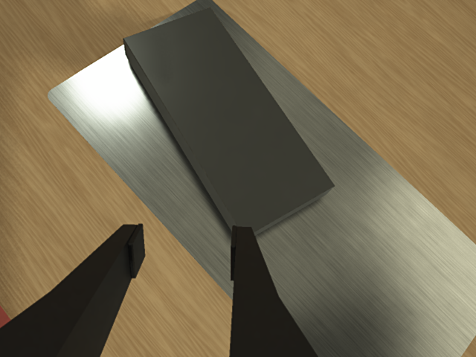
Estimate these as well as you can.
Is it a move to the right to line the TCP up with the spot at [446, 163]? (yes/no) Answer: yes
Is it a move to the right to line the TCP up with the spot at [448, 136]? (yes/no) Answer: yes
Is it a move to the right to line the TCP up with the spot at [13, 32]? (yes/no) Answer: no
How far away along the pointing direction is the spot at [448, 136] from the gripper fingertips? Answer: 31 centimeters or so.
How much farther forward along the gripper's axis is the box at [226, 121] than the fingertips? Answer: Close to 24 centimeters.
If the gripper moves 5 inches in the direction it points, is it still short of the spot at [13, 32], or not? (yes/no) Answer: yes
